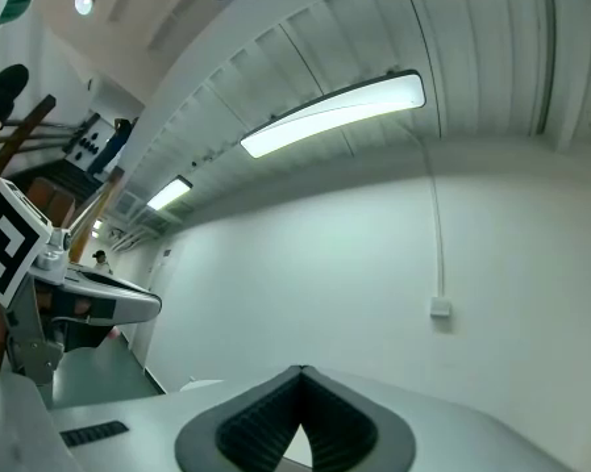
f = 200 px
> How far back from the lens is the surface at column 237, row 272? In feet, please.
5.1 ft.
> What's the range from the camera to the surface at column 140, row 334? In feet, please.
7.3 ft.
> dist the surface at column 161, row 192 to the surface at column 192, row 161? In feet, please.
1.7 ft.
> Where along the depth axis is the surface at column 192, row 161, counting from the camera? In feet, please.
6.6 ft.
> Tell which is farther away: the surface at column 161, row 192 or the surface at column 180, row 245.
The surface at column 180, row 245.
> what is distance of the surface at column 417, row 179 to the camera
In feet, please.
3.5 ft.
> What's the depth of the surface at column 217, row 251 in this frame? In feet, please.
6.2 ft.
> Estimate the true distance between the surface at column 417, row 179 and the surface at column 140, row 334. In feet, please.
11.9 ft.
